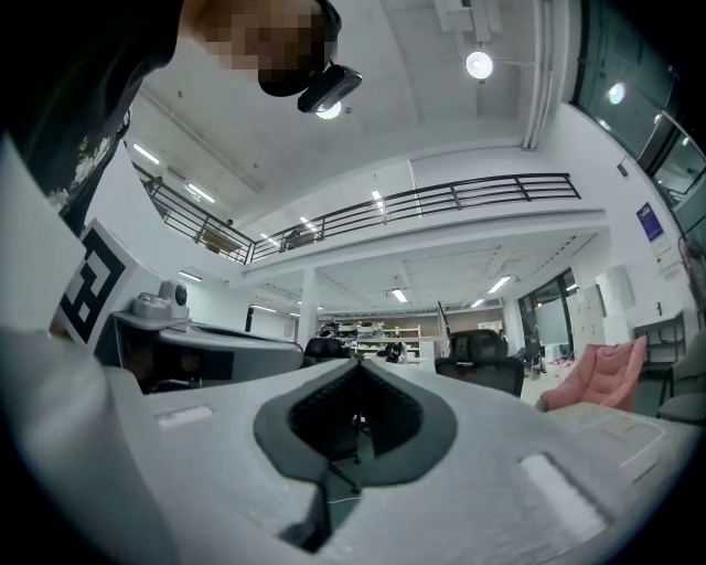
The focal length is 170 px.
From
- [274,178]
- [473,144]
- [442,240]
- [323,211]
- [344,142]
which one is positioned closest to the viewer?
[442,240]

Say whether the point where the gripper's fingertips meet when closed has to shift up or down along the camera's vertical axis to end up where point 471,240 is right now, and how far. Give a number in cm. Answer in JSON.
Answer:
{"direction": "up", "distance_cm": 57.8}

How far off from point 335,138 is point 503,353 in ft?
17.255

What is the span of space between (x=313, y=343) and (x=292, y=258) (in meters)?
2.255

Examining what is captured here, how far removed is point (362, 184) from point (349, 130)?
71.50 inches

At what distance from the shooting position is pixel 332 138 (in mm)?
3662

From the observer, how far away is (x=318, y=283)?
10.065 ft

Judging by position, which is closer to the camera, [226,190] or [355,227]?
[355,227]

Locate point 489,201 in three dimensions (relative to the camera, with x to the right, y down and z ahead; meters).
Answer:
(2.273, -1.305, 2.262)

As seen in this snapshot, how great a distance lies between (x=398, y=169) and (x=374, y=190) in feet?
3.558

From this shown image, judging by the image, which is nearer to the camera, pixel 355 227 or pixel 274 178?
pixel 355 227

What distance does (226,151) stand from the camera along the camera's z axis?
11.857 ft

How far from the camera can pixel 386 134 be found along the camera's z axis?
3.541 meters

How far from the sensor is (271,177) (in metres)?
4.702

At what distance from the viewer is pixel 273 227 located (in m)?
7.140

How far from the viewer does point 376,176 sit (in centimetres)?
474.2

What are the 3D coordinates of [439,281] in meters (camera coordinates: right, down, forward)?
(2.198, 0.121, 4.143)

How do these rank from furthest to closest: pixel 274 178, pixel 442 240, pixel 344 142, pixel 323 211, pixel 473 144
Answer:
1. pixel 323 211
2. pixel 274 178
3. pixel 344 142
4. pixel 473 144
5. pixel 442 240

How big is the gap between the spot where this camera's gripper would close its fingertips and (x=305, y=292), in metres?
2.950

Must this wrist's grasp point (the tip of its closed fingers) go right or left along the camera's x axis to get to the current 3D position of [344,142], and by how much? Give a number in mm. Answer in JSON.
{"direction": "left", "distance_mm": 318}

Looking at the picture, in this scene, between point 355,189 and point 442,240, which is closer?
point 442,240

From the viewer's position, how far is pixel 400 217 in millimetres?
2873

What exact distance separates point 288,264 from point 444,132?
15.680 ft

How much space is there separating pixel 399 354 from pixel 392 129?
499.8 cm

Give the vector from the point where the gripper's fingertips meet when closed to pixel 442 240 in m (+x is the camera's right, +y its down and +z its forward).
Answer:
(1.245, -0.591, 2.099)

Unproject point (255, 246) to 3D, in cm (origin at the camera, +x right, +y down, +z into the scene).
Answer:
(-312.9, -95.1, 463.4)

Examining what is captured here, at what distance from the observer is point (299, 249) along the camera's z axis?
321.7cm
